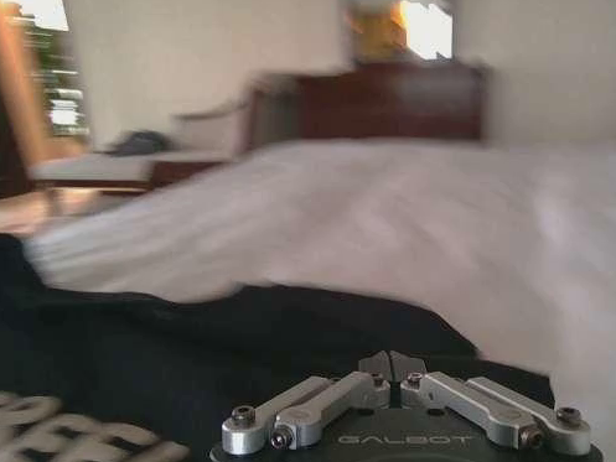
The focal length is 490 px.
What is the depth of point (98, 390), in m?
0.32
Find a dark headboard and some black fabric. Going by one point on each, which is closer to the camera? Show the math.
Dark headboard: pixel (379, 99), depth: about 280.9 cm
Black fabric: pixel (145, 362), depth: about 33.7 cm
Compare the depths: 33.7 < 280.9
Closer: black fabric
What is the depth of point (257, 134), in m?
2.88
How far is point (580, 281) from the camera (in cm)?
43.8
